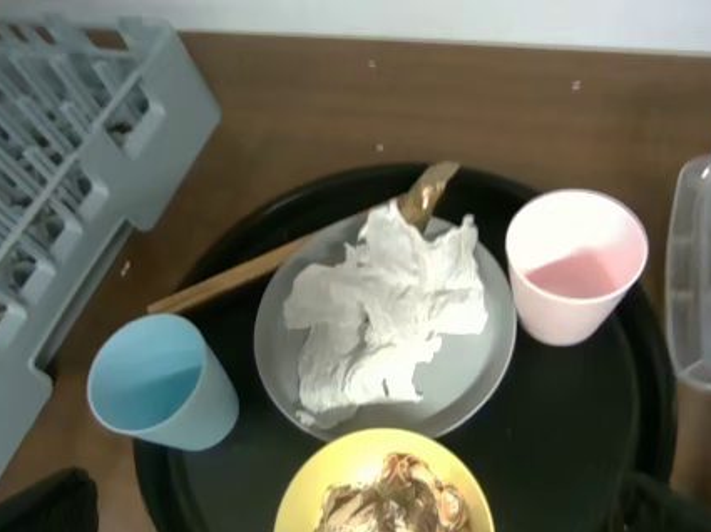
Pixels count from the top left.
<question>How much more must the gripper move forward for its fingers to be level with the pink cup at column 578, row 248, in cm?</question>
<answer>26.6</answer>
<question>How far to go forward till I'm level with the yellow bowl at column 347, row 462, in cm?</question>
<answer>18.7</answer>
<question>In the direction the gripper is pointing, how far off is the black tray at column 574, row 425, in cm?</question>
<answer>21.1</answer>
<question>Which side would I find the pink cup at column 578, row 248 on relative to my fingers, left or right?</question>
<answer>right</answer>
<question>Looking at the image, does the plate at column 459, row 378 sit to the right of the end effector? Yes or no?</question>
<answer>yes</answer>
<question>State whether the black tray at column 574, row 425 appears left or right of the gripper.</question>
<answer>right</answer>
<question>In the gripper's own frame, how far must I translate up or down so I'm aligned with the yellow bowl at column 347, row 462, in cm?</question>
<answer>15.5 down</answer>
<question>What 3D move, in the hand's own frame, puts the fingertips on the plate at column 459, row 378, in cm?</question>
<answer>7.2 right, 13.2 down and 24.5 forward</answer>
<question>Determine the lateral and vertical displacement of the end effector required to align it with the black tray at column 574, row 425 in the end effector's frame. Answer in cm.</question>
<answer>14.1 right and 14.5 down</answer>
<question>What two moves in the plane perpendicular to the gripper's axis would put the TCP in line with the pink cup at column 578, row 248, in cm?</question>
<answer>14.6 right and 4.5 down</answer>
